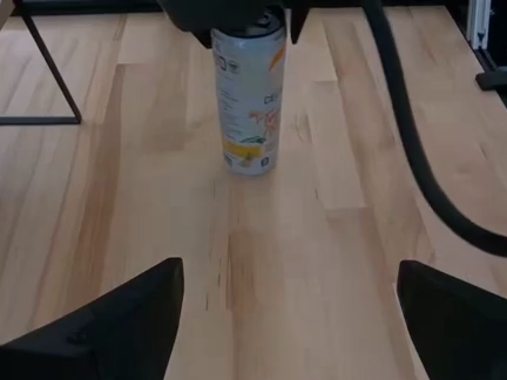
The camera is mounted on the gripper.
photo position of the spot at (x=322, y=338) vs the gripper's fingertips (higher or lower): lower
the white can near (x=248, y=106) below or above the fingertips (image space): above
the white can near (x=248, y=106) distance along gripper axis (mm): 226
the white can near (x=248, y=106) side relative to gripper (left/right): left
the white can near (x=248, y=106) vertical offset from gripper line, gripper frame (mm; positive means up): +33
